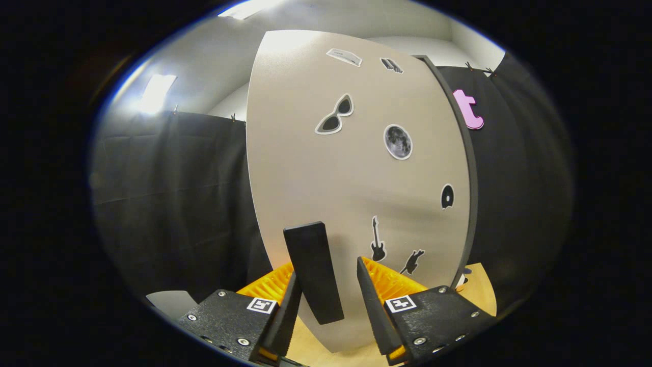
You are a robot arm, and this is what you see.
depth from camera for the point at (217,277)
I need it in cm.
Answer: The point at (217,277) sits about 70.7 cm away.
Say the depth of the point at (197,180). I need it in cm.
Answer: Its depth is about 77.1 cm.
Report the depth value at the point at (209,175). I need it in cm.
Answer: The depth is 86.7 cm.
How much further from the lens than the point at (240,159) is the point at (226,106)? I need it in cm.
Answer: About 65.2 cm.
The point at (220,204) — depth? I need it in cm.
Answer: 91.8 cm from the camera.
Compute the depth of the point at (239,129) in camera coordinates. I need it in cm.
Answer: Maybe 116.7 cm.
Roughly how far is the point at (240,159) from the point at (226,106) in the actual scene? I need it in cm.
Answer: Around 154.0 cm, point to point.
